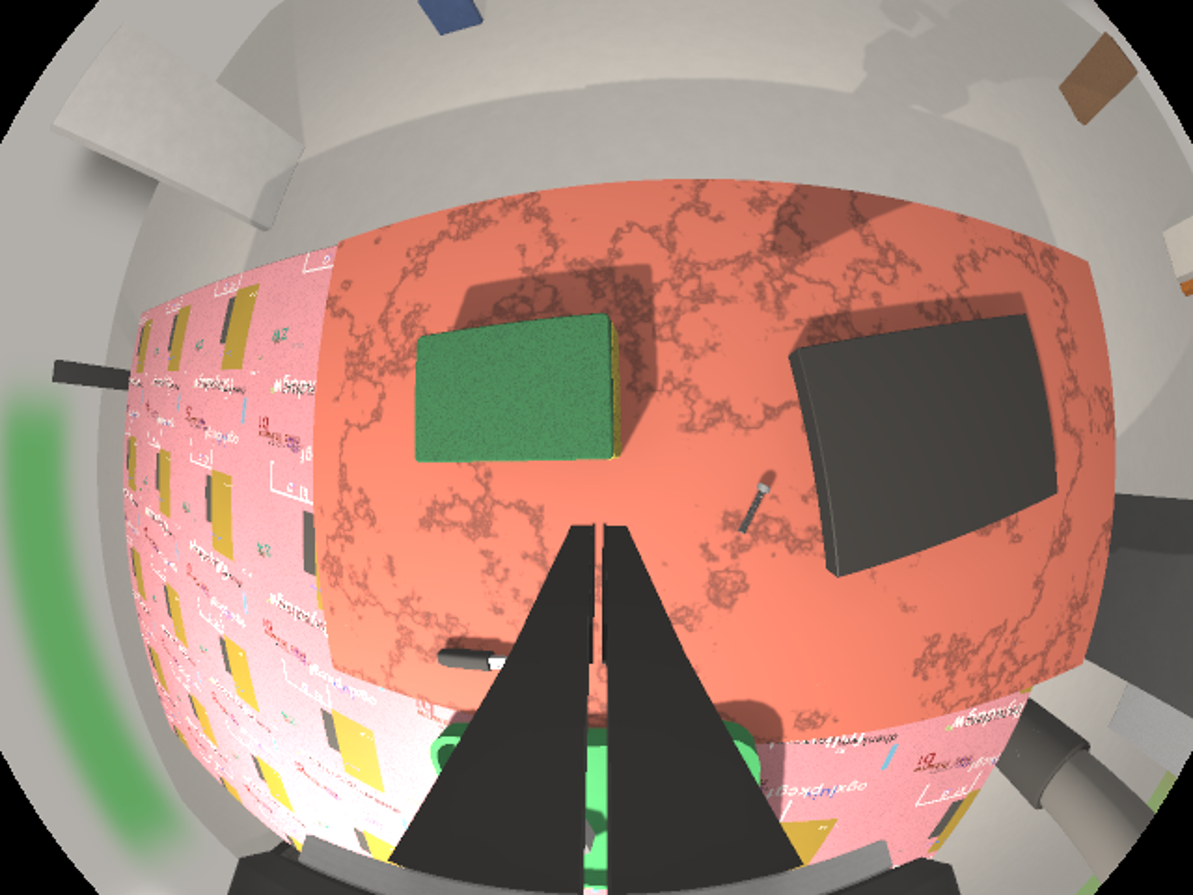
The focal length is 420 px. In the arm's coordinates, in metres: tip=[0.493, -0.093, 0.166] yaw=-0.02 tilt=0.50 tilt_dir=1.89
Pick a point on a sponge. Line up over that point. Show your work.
Sponge: at (519, 392)
Where the gripper would land: (637, 500)
Offset right in the picture ≈ -0.058 m
Offset up in the picture ≈ 0.056 m
Picture right, in the arm's axes = (cos(yaw), sin(yaw)) = (cos(-0.02), sin(-0.02)) = (1.000, -0.020)
Picture up, in the arm's axes = (-sin(yaw), cos(yaw)) = (0.020, 1.000)
Move = offset right * picture right + offset up * picture up = -0.058 * (1.000, -0.020) + 0.056 * (0.020, 1.000) = (-0.057, 0.057) m
Goal = tip + move = (0.493, -0.093) + (-0.057, 0.057) = (0.436, -0.036) m
Length of the move = sqrt((-0.057)^2 + 0.057^2) = 0.081 m
Already lined up (within 0.02 m)? 0.081 >= 0.02, so no
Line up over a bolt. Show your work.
Bolt: at (754, 508)
Where the gripper would land: (637, 500)
Offset right in the picture ≈ 0.065 m
Offset up in the picture ≈ -0.004 m
Picture right, in the arm's axes = (cos(yaw), sin(yaw)) = (cos(-0.02), sin(-0.02)) = (1.000, -0.020)
Picture up, in the arm's axes = (-sin(yaw), cos(yaw)) = (0.020, 1.000)
Move = offset right * picture right + offset up * picture up = 0.065 * (1.000, -0.020) + (-0.004) * (0.020, 1.000) = (0.065, -0.005) m
Goal = tip + move = (0.493, -0.093) + (0.065, -0.005) = (0.558, -0.098) m
Length of the move = sqrt(0.065^2 + (-0.005)^2) = 0.065 m
Already lined up (within 0.02 m)? 0.065 >= 0.02, so no
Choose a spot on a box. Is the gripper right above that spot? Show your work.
Box: at (923, 435)
Where the gripper would land: (637, 500)
Offset right in the picture ≈ 0.164 m
Offset up in the picture ≈ 0.036 m
Picture right, in the arm's axes = (cos(yaw), sin(yaw)) = (cos(-0.02), sin(-0.02)) = (1.000, -0.020)
Picture up, in the arm's axes = (-sin(yaw), cos(yaw)) = (0.020, 1.000)
Move = offset right * picture right + offset up * picture up = 0.164 * (1.000, -0.020) + 0.036 * (0.020, 1.000) = (0.165, 0.033) m
Goal = tip + move = (0.493, -0.093) + (0.165, 0.033) = (0.658, -0.060) m
Length of the move = sqrt(0.165^2 + 0.033^2) = 0.168 m
Lined up (within 0.02 m)? 0.168 >= 0.02, so no
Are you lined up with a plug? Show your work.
Plug: at (470, 659)
Where the gripper would land: (637, 500)
Offset right in the picture ≈ -0.102 m
Offset up in the picture ≈ -0.107 m
Picture right, in the arm's axes = (cos(yaw), sin(yaw)) = (cos(-0.02), sin(-0.02)) = (1.000, -0.020)
Picture up, in the arm's axes = (-sin(yaw), cos(yaw)) = (0.020, 1.000)
Move = offset right * picture right + offset up * picture up = -0.102 * (1.000, -0.020) + (-0.107) * (0.020, 1.000) = (-0.104, -0.105) m
Goal = tip + move = (0.493, -0.093) + (-0.104, -0.105) = (0.389, -0.198) m
Length of the move = sqrt((-0.104)^2 + (-0.105)^2) = 0.148 m
Lined up (within 0.02 m)? 0.148 >= 0.02, so no
